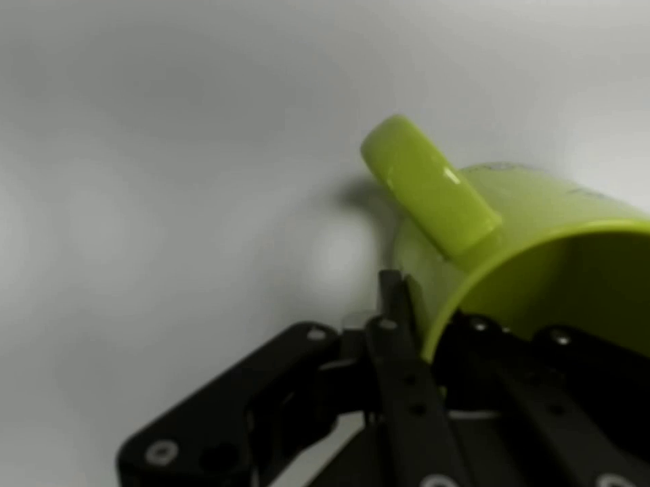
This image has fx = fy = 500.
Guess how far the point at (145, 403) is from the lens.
237 millimetres.

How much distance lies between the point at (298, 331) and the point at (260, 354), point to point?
12 millimetres.

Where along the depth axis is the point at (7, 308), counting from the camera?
225 millimetres.

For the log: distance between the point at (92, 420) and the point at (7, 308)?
67 millimetres.

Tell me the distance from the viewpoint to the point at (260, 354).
114 millimetres.

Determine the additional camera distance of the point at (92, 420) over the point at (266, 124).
40 millimetres.

